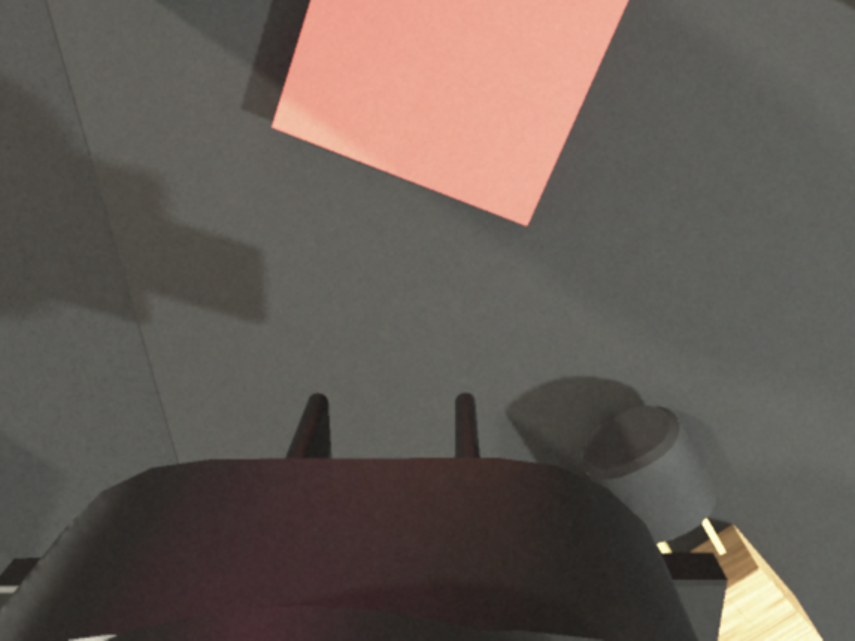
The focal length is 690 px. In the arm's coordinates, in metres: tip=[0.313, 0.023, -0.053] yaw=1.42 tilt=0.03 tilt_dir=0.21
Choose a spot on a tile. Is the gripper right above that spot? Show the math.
Tile: pixel (457, 52)
Spot straight below the gripper: (403, 343)
Error right in the image ≈ 0.013 m
Error up in the image ≈ 0.070 m
Image right, in the arm's axes = (cos(yaw), sin(yaw)) = (cos(1.42), sin(1.42)) = (0.150, 0.989)
Image up, in the arm's axes = (-sin(yaw), cos(yaw)) = (-0.989, 0.150)
Move = error right × image right + error up × image up = 0.013 × (0.150, 0.989) + 0.070 × (-0.989, 0.150) = (-0.067, 0.023) m
New position = tip + move = (0.313, 0.023) + (-0.067, 0.023) = (0.246, 0.046) m
Distance to move = √((-0.067)² + 0.023²) = 0.071 m
Lined up (within 0.02 m)? 0.071 ≥ 0.02, so no
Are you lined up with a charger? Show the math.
Charger: pixel (652, 471)
Spot straight below the gripper: (403, 343)
Error right in the image ≈ 0.059 m
Error up in the image ≈ -0.022 m
Image right, in the arm's axes = (cos(yaw), sin(yaw)) = (cos(1.42), sin(1.42)) = (0.150, 0.989)
Image up, in the arm's axes = (-sin(yaw), cos(yaw)) = (-0.989, 0.150)
Move = error right × image right + error up × image up = 0.059 × (0.150, 0.989) + (-0.022) × (-0.989, 0.150) = (0.031, 0.055) m
New position = tip + move = (0.313, 0.023) + (0.031, 0.055) = (0.344, 0.078) m
Distance to move = √(0.031² + 0.055²) = 0.063 m
Lined up (within 0.02 m)? 0.063 ≥ 0.02, so no
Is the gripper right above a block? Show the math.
Block: pixel (755, 597)
Spot straight below the gripper: (403, 343)
Error right in the image ≈ 0.093 m
Error up in the image ≈ -0.066 m
Image right, in the arm's axes = (cos(yaw), sin(yaw)) = (cos(1.42), sin(1.42)) = (0.150, 0.989)
Image up, in the arm's axes = (-sin(yaw), cos(yaw)) = (-0.989, 0.150)
Move = error right × image right + error up × image up = 0.093 × (0.150, 0.989) + (-0.066) × (-0.989, 0.150) = (0.079, 0.082) m
New position = tip + move = (0.313, 0.023) + (0.079, 0.082) = (0.392, 0.105) m
Distance to move = √(0.079² + 0.082²) = 0.114 m
Lined up (within 0.02 m)? 0.114 ≥ 0.02, so no
